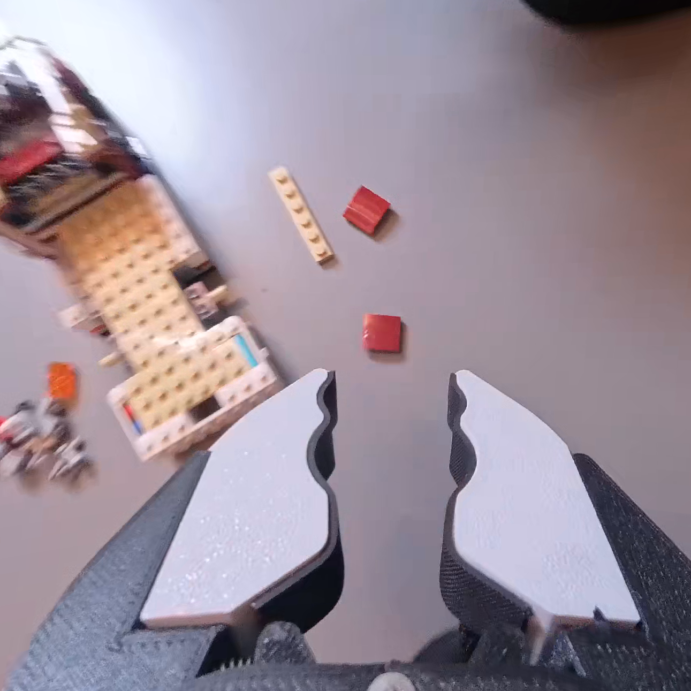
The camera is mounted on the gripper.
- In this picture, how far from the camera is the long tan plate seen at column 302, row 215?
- 214 millimeters.
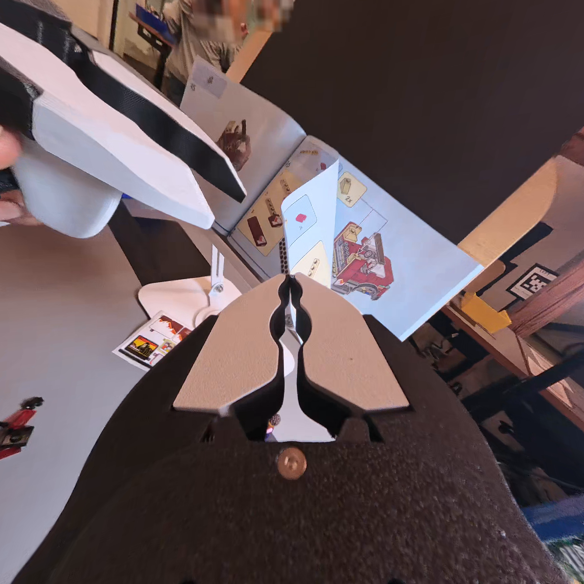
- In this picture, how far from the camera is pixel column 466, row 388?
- 1661 millimeters.
